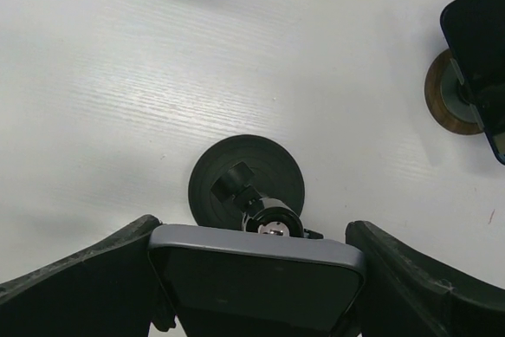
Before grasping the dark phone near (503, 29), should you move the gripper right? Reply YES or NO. YES
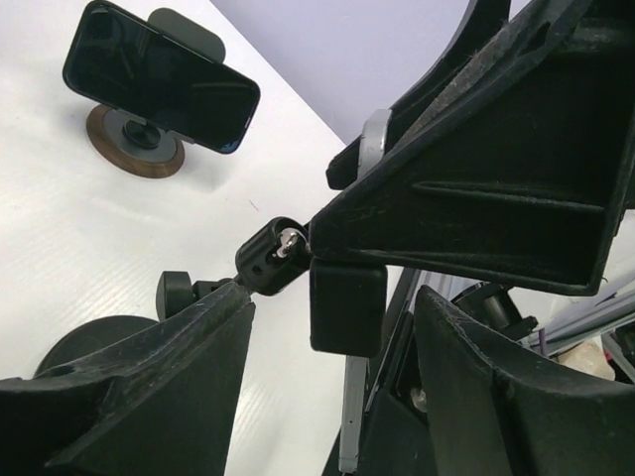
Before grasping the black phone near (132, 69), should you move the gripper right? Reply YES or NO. NO
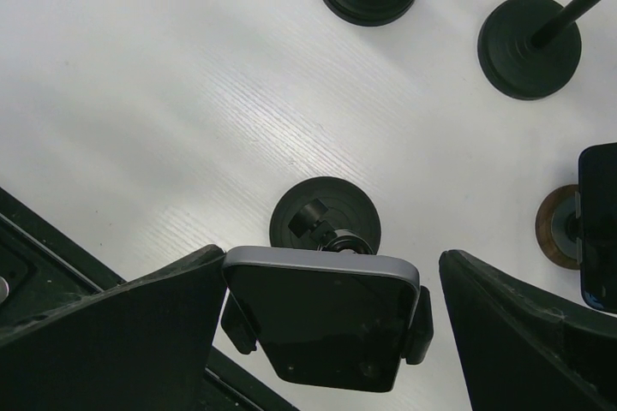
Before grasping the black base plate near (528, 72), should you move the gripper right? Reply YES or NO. YES
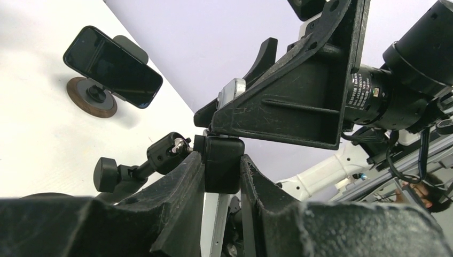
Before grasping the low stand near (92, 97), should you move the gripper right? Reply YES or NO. NO
